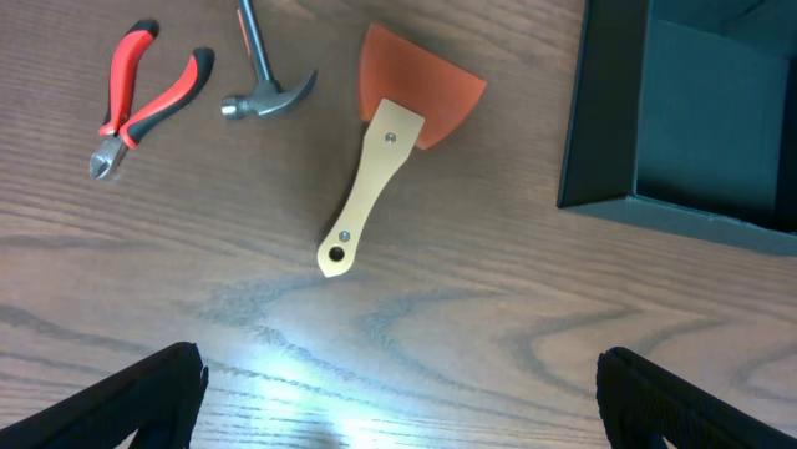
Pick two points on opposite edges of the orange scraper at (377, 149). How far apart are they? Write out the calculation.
True size ≈ 17.3 cm
Opposite edges: (319, 263), (429, 52)
Apparent size = √((429 − 319)² + (263 − 52)²) = 238 px
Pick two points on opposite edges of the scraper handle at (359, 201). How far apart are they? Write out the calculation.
True size ≈ 12.6 cm
Opposite edges: (325, 274), (404, 109)
Apparent size = √((404 − 325)² + (274 − 109)²) = 183 px
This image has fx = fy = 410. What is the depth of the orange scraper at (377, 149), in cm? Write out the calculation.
Distance from the camera = focal length × true size ÷ apparent size = 410 × 17.3 ÷ 238 = 29.8 cm
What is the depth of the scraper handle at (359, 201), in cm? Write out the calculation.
Distance from the camera = focal length × true size ÷ apparent size = 410 × 12.6 ÷ 183 = 28.2 cm
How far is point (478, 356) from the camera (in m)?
0.30
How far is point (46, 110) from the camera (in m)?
0.26
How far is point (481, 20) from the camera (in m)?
0.32
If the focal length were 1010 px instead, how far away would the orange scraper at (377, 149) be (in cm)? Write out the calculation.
Distance from the camera = focal length × true size ÷ apparent size = 1010 × 17.3 ÷ 238 = 73.4 cm
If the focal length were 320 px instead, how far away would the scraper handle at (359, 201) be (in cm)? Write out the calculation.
Distance from the camera = focal length × true size ÷ apparent size = 320 × 12.6 ÷ 183 = 22.0 cm
